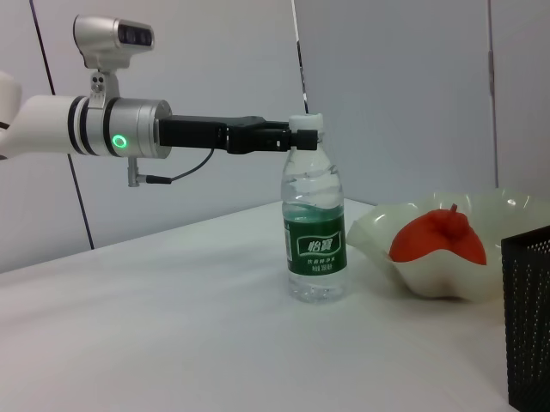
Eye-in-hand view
The distance from the camera to the point at x=299, y=47 is 898 millimetres.
The z-distance from the camera to the point at x=137, y=245 is 789 millimetres.
The distance between the lens and the point at x=326, y=134 is 892 millimetres.
The depth of the point at x=80, y=65 is 780 millimetres.
The distance between the lens and the point at x=247, y=178 is 909 millimetres.
Straight-line distance, the point at x=137, y=245 to the point at x=341, y=178: 350 millimetres.
